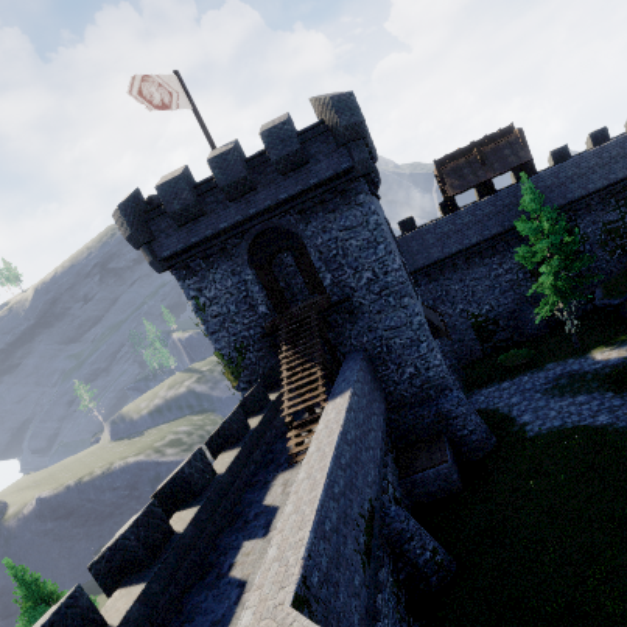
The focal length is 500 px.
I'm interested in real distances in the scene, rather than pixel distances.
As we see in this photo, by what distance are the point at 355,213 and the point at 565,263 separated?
13.6 m

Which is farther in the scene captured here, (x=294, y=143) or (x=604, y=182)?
(x=604, y=182)

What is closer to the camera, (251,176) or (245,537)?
(245,537)

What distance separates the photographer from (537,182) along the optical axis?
1315 inches

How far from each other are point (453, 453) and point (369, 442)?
8.17m

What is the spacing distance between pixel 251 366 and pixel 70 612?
1586cm

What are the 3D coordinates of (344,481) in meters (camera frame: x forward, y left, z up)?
(12.49, -0.82, -4.35)

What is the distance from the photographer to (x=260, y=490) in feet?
50.5

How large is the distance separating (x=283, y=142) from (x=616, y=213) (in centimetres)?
2513

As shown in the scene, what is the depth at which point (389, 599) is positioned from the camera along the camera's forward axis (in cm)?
1320

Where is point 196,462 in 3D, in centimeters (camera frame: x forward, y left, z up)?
(1485, 338, -444)

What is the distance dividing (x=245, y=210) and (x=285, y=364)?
7.36m

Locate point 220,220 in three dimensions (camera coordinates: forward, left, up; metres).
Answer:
(23.20, 3.95, 3.99)

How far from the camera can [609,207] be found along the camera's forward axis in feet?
109

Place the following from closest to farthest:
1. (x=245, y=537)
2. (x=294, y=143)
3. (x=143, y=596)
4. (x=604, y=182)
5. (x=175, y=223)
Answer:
(x=143, y=596)
(x=245, y=537)
(x=294, y=143)
(x=175, y=223)
(x=604, y=182)

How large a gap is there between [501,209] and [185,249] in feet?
71.7

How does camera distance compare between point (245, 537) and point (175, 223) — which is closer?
point (245, 537)

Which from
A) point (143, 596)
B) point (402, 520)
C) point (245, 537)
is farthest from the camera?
point (402, 520)

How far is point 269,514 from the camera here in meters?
13.5

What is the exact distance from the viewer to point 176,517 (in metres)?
13.6

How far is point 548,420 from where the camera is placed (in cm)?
2184

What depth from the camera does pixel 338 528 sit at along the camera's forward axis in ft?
35.2

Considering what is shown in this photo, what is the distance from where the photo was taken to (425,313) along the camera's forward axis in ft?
88.5
